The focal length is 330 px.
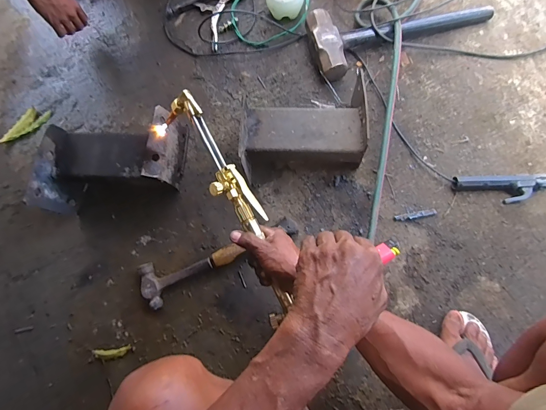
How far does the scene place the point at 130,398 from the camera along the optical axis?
12.40 inches

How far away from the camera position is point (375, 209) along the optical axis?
642mm

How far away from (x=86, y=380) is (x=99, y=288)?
0.165 metres

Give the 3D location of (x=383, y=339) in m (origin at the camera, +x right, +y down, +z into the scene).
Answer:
(0.137, 0.165, 0.416)

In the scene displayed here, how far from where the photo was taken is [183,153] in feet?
2.417

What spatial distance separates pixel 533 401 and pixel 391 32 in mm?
704

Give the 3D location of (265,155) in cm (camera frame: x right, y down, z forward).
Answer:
(-1.6, -10.9, 72.0)

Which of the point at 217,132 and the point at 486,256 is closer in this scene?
the point at 486,256

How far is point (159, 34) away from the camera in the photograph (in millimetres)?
825

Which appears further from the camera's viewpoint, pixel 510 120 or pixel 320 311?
pixel 510 120

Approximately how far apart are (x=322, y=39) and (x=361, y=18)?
14.3cm

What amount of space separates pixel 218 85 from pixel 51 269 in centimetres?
54.4

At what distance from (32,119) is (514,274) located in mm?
1101

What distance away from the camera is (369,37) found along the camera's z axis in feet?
2.409

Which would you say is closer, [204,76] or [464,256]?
[464,256]

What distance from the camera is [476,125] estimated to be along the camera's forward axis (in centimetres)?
70.4

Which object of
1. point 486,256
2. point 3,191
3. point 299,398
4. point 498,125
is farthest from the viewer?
point 3,191

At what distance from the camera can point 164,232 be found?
720 millimetres

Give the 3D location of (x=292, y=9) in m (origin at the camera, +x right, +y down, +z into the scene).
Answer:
(0.048, -0.474, 0.769)

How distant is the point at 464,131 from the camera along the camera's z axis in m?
0.703

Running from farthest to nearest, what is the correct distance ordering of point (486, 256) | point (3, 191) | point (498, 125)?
point (3, 191)
point (498, 125)
point (486, 256)

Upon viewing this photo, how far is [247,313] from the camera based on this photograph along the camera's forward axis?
26.24 inches

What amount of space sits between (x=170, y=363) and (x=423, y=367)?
0.914 ft
